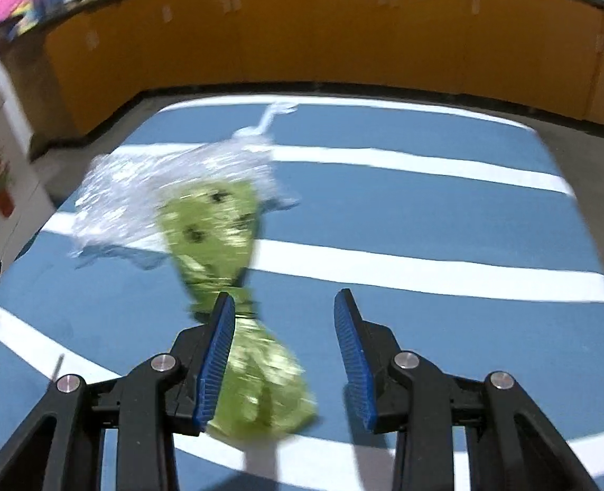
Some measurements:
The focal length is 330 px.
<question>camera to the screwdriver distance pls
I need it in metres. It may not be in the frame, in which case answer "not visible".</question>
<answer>not visible</answer>
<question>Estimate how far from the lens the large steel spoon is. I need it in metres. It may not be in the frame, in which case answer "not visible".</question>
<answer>not visible</answer>
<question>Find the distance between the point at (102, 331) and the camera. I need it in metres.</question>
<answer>0.193</answer>
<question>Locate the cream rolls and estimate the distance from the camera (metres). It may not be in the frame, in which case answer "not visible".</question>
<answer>not visible</answer>
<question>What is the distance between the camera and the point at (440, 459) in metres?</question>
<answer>0.046</answer>
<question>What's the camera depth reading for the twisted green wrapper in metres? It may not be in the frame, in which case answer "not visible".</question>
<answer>0.222</answer>
